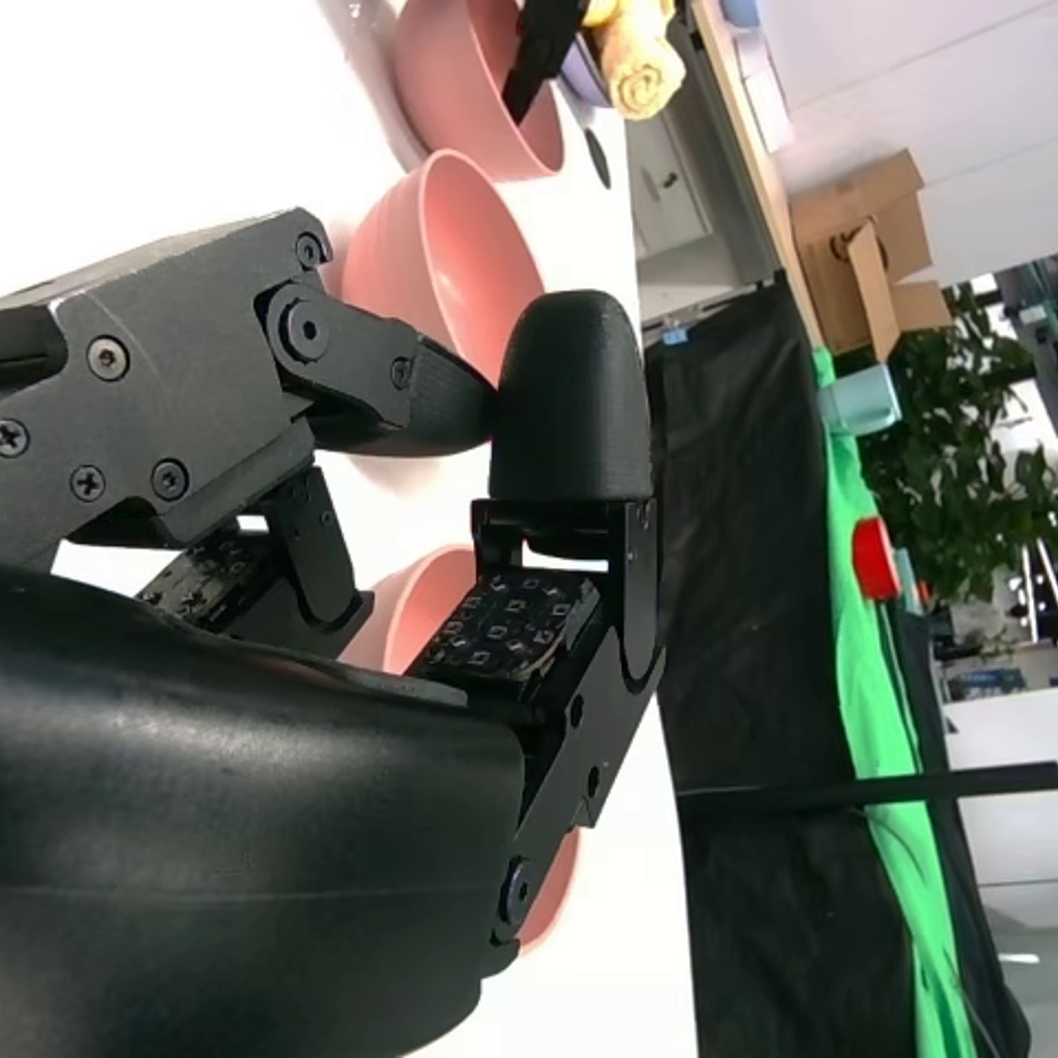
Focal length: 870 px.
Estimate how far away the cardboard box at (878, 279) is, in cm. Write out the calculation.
Actual span ≈ 42.2 cm
Edges: (848, 177), (896, 340)
Span in the image = √((896 − 848)² + (340 − 177)²) = 170 px
Depth = focal length × actual span / span in the image = 870 × 42.2 / 170 = 216.0 cm
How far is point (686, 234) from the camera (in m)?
2.06
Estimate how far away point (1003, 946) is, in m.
1.44
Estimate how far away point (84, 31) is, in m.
0.27
